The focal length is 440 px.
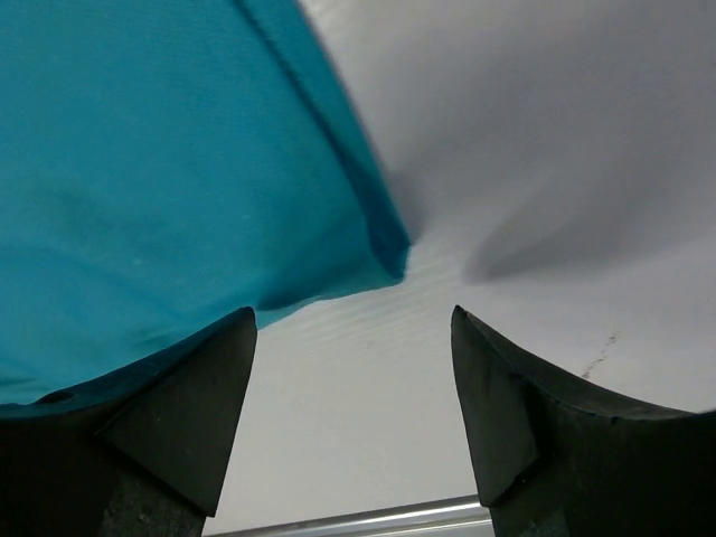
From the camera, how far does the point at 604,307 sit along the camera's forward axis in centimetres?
15.8

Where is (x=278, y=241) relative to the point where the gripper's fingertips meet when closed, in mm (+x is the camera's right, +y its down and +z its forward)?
(-28, -28, 14)

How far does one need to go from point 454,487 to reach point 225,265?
0.573 feet

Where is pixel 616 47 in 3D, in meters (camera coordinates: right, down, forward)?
(0.065, -0.057, 0.113)

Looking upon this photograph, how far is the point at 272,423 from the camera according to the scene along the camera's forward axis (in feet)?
0.79

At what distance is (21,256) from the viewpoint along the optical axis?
0.638 feet

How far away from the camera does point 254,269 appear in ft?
0.56

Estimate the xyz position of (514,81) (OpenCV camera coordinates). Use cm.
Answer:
(4.1, -5.2, 12.3)

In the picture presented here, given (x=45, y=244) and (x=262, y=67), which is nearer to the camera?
(x=262, y=67)

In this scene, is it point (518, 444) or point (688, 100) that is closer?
point (518, 444)

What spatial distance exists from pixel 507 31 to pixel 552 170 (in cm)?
4.3

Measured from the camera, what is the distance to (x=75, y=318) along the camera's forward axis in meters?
0.21

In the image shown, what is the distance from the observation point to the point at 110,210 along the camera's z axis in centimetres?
17.2

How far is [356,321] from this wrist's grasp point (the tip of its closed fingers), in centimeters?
3.7

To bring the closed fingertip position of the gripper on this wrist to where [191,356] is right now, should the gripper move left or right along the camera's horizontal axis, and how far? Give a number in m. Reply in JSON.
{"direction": "left", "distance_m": 0.035}

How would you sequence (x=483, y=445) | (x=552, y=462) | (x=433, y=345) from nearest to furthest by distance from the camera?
(x=552, y=462) → (x=483, y=445) → (x=433, y=345)

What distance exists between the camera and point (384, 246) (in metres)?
0.16

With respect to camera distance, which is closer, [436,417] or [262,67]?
[262,67]

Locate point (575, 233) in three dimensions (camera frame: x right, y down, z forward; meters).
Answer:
(0.069, -0.011, 0.144)

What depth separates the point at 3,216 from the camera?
0.18 meters

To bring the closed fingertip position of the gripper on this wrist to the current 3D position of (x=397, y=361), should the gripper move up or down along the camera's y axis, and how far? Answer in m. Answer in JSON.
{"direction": "down", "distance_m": 0.024}

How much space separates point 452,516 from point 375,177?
21.6 cm

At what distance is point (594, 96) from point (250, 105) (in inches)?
4.01

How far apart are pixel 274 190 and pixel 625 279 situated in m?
0.12

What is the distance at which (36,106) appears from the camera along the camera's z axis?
152mm

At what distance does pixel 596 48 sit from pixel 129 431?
0.14 m

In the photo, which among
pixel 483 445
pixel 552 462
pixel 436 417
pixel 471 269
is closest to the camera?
pixel 552 462
